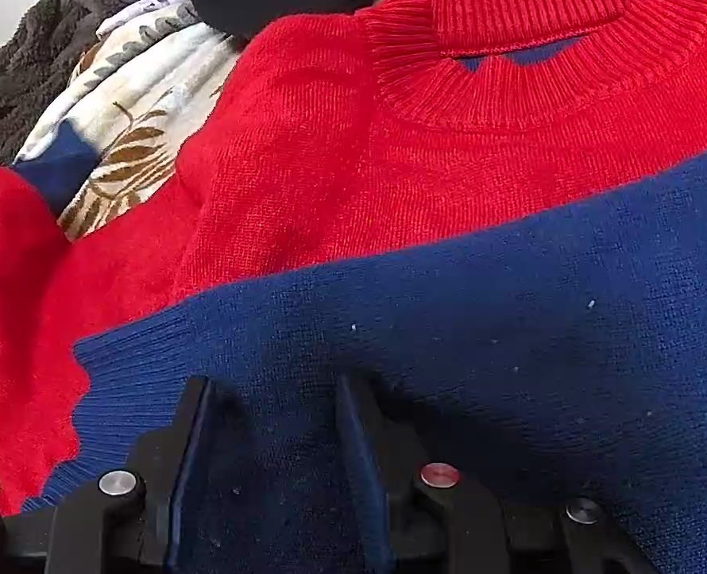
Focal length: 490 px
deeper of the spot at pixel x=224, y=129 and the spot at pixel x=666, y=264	the spot at pixel x=224, y=129
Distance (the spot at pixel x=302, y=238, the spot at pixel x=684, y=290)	4.0 in
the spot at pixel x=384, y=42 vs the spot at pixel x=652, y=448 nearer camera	the spot at pixel x=652, y=448
